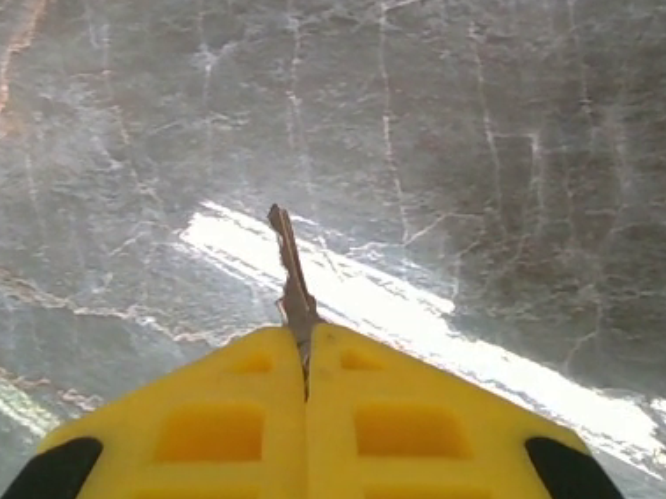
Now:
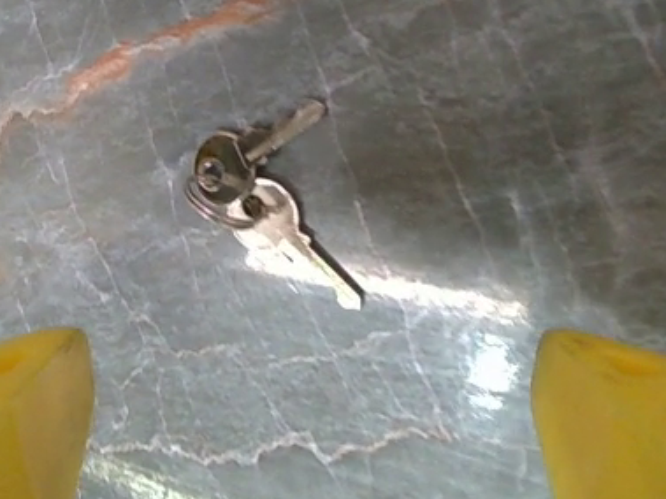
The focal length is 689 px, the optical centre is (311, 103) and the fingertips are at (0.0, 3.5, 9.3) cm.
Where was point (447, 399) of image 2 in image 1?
[425, 314]
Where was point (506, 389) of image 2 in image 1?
[482, 313]
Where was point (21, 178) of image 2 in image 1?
[60, 37]
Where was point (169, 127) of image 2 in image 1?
[221, 14]
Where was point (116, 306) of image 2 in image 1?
[125, 176]
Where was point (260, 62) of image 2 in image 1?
out of view
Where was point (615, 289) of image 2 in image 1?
[608, 238]
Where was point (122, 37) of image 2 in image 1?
out of view
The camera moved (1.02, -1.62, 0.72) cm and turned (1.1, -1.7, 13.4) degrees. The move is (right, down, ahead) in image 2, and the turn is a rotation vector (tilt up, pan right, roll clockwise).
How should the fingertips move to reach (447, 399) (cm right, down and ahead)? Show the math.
In image 1: (425, 314)
Lens distortion: small
With the camera's turn undone = (425, 314) rotated by (-1.1, 1.7, -13.4) degrees = (495, 295)
Shift in y = 295 - 399 = -104 px
Pixels from centre = 295 - 103 = 192 px
Depth = (focal length * move down - pixels from centre * move ahead) / shift = (689 * (-1.62) - 192 * 0.72) / (-104) = (-1116.18 - 138.24) / (-104) = -1254.42 / (-104) = 12.1 cm
Right of the camera = (x - centre x) * depth / focal length = (447 - 311) * 12.1 / 689 = 2.4 cm
Down from the camera = (y - centre y) * depth / focal length = (399 - 103) * 12.1 / 689 = 5.2 cm
Offset = (right, down, depth) - fingertips = (2.4, 5.2, 12.1) - (0.0, 3.5, 9.3) = (2.4, 1.7, 2.8) cm
Between the fingers? no
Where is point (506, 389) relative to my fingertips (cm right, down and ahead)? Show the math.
In image 1: (482, 313)
Lens distortion: small
With the camera's turn undone = (482, 313) rotated by (-1.1, 1.7, -13.4) degrees = (551, 281)
Shift in y = 281 - 389 = -108 px
Pixels from centre = 281 - 103 = 178 px
Depth = (focal length * move down - pixels from centre * move ahead) / shift = (689 * (-1.62) - 178 * 0.72) / (-108) = (-1116.18 - 128.16) / (-108) = -1244.34 / (-108) = 11.5 cm
Right of the camera = (x - centre x) * depth / focal length = (506 - 311) * 11.5 / 689 = 3.3 cm
Down from the camera = (y - centre y) * depth / focal length = (389 - 103) * 11.5 / 689 = 4.8 cm
Offset = (right, down, depth) - fingertips = (3.3, 4.8, 11.5) - (0.0, 3.5, 9.3) = (3.3, 1.3, 2.2) cm
Between the fingers? no
